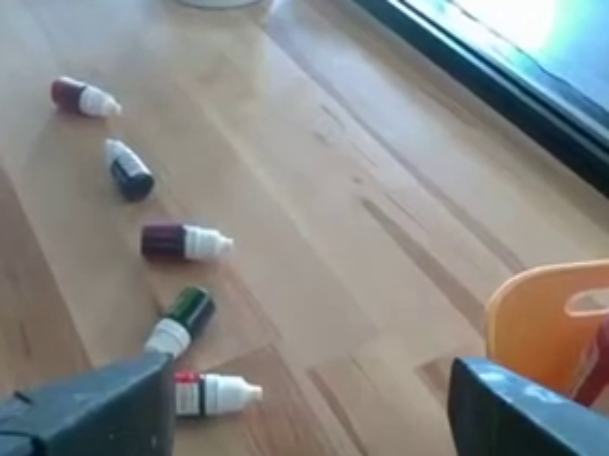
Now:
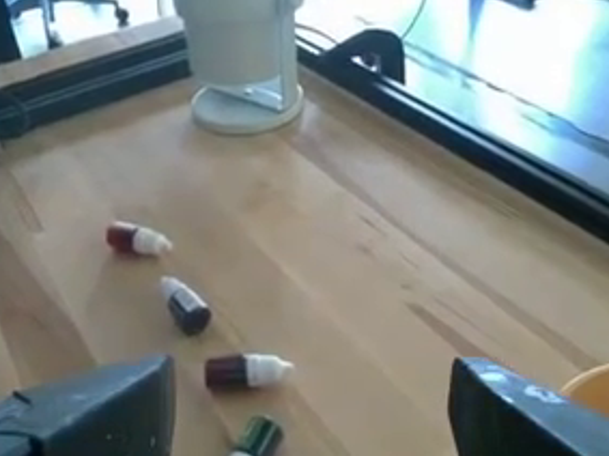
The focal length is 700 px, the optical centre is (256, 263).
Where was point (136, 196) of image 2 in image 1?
[87, 54]
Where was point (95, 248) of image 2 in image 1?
[38, 102]
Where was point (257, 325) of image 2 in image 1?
[200, 198]
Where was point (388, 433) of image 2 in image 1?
[321, 318]
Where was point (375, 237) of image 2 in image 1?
[333, 128]
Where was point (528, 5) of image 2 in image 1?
out of view
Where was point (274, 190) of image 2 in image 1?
[235, 67]
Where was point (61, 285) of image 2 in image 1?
out of view
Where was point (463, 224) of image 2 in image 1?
[424, 126]
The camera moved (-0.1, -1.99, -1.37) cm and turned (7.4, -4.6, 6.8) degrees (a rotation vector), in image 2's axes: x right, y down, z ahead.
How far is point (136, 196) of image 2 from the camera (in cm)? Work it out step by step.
Match in image 1: (87, 54)
Lens distortion: small
With the camera's turn undone = (87, 54) rotated by (-7.4, 4.6, -6.8) degrees = (132, 169)
Disparity in y = 169 - 196 = -27 px
Pixels from centre = 169 - 263 = -94 px
Depth = (focal length * move down - pixels from centre * move ahead) / disparity = (700 * (-1.99) - (-94) * (-1.37)) / (-27) = (-1393 - 128.78) / (-27) = -1521.78 / (-27) = 56.4 cm
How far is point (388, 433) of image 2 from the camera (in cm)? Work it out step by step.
Match in image 1: (321, 318)
Lens distortion: small
With the camera's turn undone = (321, 318) rotated by (-7.4, 4.6, -6.8) degrees = (392, 400)
Disparity in y = 400 - 433 = -33 px
Pixels from centre = 400 - 263 = 137 px
Depth = (focal length * move down - pixels from centre * move ahead) / disparity = (700 * (-1.99) - 137 * (-1.37)) / (-33) = (-1393 - (-187.69)) / (-33) = -1205.31 / (-33) = 36.5 cm
